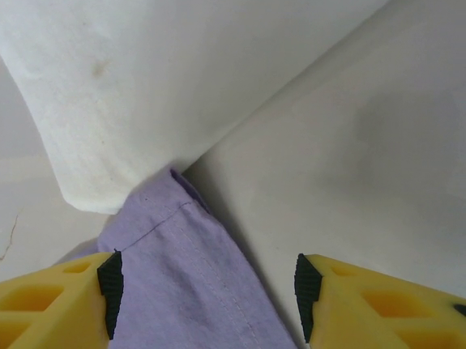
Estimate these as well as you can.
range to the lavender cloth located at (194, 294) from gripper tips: 6.1 cm
